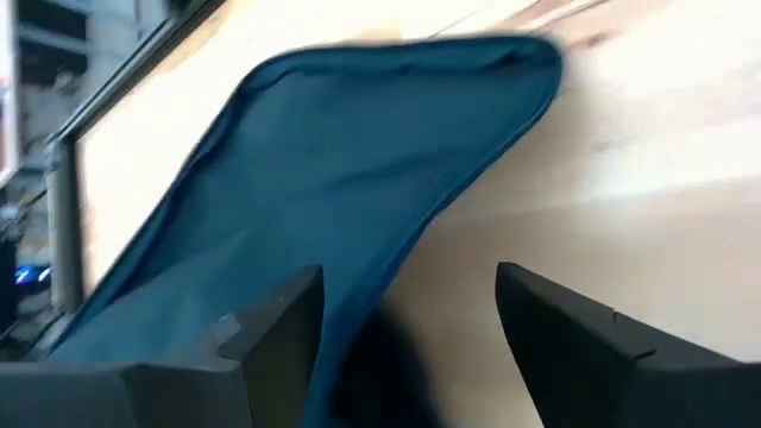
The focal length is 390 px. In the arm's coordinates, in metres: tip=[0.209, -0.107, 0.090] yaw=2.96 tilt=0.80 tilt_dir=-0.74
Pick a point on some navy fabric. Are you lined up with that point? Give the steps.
Navy fabric: at (358, 131)
Spot straight below the gripper: (537, 258)
Offset right in the image ~ -0.103 m
Offset up in the image ~ 0.076 m
Image right, in the arm's axes = (cos(yaw), sin(yaw)) = (cos(2.96), sin(2.96)) = (-0.984, 0.181)
Image up, in the arm's axes = (-sin(yaw), cos(yaw)) = (-0.181, -0.984)
Move = offset right * image right + offset up * image up = -0.103 * (-0.984, 0.181) + 0.076 * (-0.181, -0.984) = (0.088, -0.093) m
New position = tip + move = (0.209, -0.107) + (0.088, -0.093) = (0.297, -0.200) m
Distance to move = sqrt(0.088**2 + (-0.093)**2) = 0.128 m
Lined up (within 0.02 m)? 0.128 >= 0.02, so no
